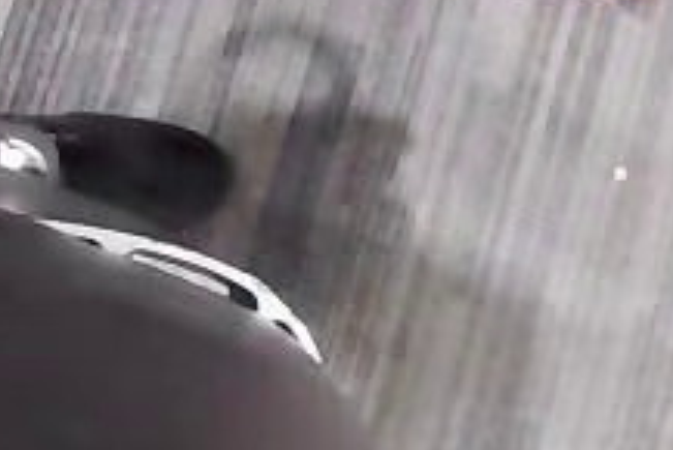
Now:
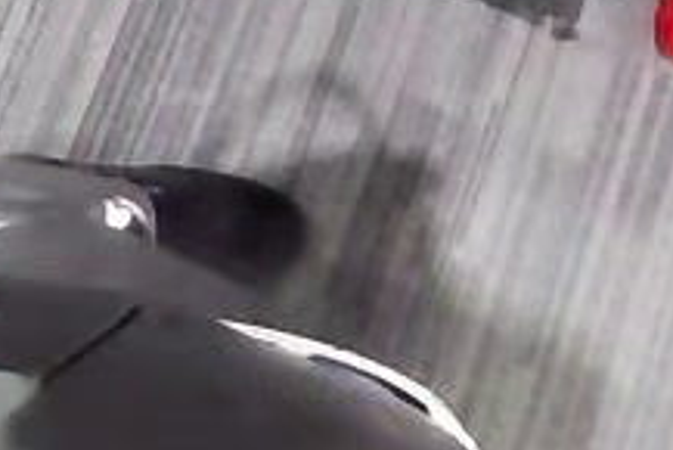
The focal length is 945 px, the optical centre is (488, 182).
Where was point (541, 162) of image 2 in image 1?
[467, 95]
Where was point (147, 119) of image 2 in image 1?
[58, 66]
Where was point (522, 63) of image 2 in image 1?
out of view
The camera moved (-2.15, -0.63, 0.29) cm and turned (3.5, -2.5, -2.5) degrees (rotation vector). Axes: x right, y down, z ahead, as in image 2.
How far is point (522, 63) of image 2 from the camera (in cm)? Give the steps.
Same point in image 1: out of view, so can't triangulate
Depth by eye ~ 66.1 cm
